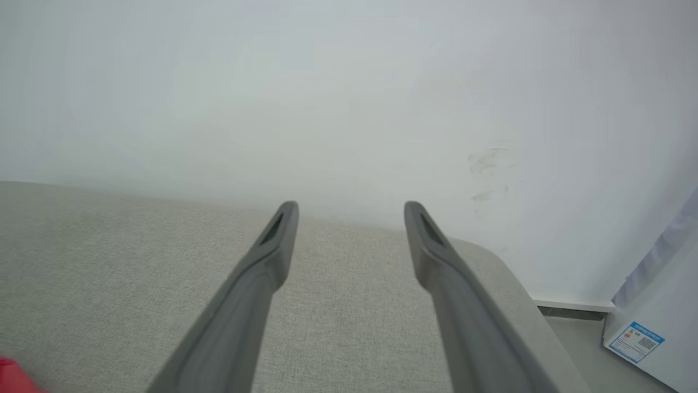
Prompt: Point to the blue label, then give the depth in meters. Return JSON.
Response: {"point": [635, 341], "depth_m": 0.653}

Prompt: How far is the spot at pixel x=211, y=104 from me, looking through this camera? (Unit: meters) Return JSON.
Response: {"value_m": 0.591}

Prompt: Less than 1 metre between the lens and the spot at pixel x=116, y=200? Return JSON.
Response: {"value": true}

